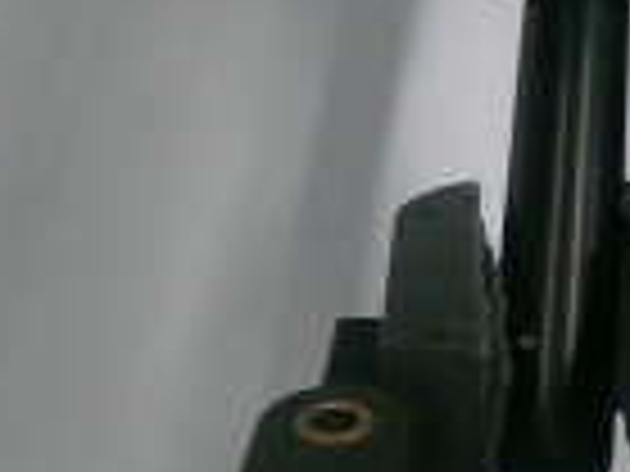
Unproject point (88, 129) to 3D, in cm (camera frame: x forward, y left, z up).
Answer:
(19.2, 4.1, 2.0)

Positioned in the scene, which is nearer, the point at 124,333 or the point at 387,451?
the point at 387,451

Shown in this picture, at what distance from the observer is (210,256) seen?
183 mm

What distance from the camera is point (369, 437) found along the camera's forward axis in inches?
2.78

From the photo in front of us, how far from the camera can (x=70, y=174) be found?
0.620ft

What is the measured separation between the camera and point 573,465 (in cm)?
8.7

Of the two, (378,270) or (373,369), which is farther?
(378,270)

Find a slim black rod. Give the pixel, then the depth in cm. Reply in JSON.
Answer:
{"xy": [568, 115], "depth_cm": 8.9}

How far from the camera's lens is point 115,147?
190 mm

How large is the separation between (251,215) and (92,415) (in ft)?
0.144

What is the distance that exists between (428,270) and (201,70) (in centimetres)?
11.5

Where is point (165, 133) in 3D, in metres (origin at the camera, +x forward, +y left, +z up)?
(0.190, 0.027, 0.019)

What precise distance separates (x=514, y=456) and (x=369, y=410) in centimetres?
2.1

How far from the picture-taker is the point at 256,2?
0.197 m

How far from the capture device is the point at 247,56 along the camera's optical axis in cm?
19.4

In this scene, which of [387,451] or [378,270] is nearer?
[387,451]

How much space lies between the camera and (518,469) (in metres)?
0.088

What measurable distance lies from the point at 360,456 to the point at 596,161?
0.038 metres
